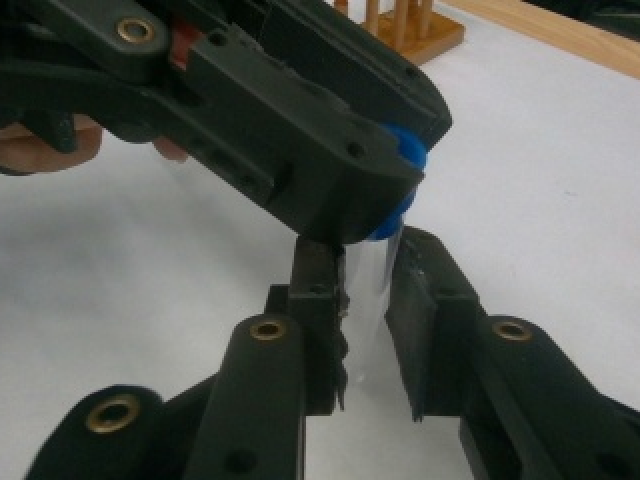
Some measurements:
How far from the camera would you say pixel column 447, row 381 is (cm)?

The camera is 7.9 cm from pixel column 447, row 381.

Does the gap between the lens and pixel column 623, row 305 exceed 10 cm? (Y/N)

Y

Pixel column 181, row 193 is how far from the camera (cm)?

The camera is 28.9 cm from pixel column 181, row 193.

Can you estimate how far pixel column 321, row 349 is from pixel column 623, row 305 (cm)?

I get 21.3 cm.

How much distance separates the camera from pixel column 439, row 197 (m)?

Depth: 0.275 m.

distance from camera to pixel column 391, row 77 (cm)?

Close to 8.0 cm.

